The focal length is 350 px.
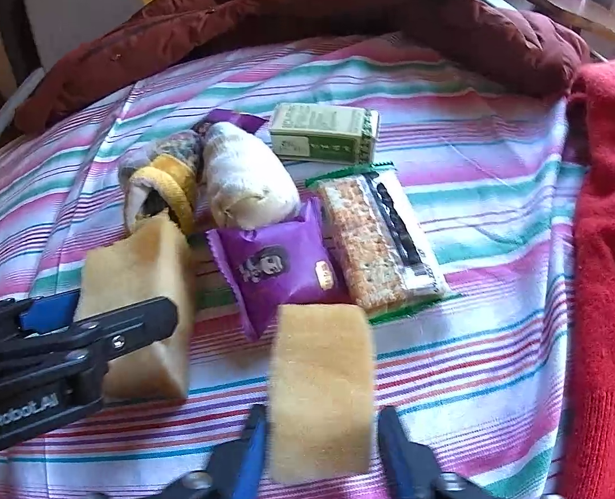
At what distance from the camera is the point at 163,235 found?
0.165m

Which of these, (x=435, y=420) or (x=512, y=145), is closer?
(x=435, y=420)

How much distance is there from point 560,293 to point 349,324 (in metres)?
0.132

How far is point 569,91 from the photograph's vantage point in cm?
27.3

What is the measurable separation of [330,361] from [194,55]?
0.411m

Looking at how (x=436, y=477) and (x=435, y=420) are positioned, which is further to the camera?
(x=435, y=420)

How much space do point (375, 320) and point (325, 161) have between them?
12.0 cm

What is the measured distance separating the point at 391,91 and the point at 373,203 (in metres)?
0.158

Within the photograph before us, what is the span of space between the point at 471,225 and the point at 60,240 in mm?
300

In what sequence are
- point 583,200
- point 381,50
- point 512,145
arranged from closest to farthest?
1. point 583,200
2. point 512,145
3. point 381,50

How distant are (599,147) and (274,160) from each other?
23.8cm

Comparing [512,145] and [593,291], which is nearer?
[593,291]

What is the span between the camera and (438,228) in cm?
20.6

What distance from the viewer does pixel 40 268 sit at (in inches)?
8.63

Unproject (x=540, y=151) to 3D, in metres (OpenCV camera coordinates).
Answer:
(0.186, -0.092, 0.236)

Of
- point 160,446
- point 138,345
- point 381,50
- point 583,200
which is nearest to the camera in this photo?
point 138,345

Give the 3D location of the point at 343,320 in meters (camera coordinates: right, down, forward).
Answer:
(0.013, 0.025, 0.121)

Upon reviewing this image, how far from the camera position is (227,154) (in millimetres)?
187

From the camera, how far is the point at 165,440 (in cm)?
14.8

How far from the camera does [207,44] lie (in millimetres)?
364

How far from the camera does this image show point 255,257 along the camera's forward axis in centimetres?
16.3

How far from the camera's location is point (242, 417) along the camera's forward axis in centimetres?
15.1

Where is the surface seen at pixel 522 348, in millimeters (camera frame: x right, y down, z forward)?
(113, 47, 154)
